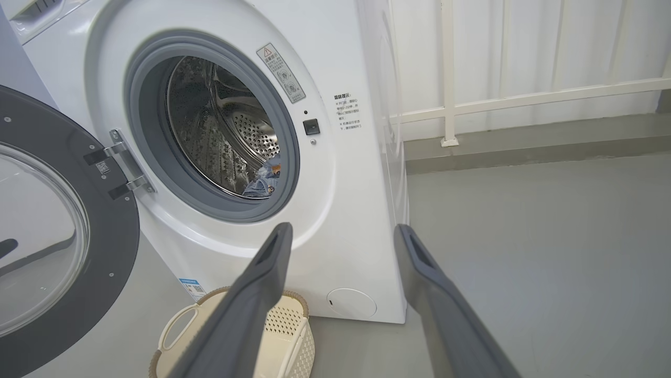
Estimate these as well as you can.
**Does the gap between the lens and the white railing at (525, 100) exceed 2000mm? (yes/no)**
no

**Does the gap between the lens and the surface at (420, 50) exceed 600mm? (yes/no)**
yes

**Does the gap between the lens and the surface at (343, 91) exceed 100mm? (yes/no)**
yes

